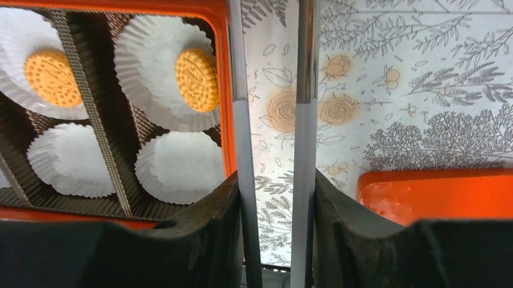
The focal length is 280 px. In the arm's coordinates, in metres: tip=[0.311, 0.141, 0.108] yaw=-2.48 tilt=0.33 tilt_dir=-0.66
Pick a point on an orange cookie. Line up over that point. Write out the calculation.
Orange cookie: pixel (49, 73)
Spot straight below the gripper: (289, 90)
Error right in the image ≈ -0.195 m
Error up in the image ≈ 0.020 m
Image right, in the arm's axes = (cos(yaw), sin(yaw)) = (cos(-2.48), sin(-2.48)) = (-0.789, -0.614)
Image up, in the arm's axes = (-sin(yaw), cos(yaw)) = (0.614, -0.789)
Move = error right × image right + error up × image up = -0.195 × (-0.789, -0.614) + 0.020 × (0.614, -0.789) = (0.166, 0.104) m
New position = tip + move = (0.311, 0.141) + (0.166, 0.104) = (0.477, 0.245) m
Distance to move = √(0.166² + 0.104²) = 0.196 m
Lined up before the move (within 0.02 m)? 0.196 ≥ 0.02, so no
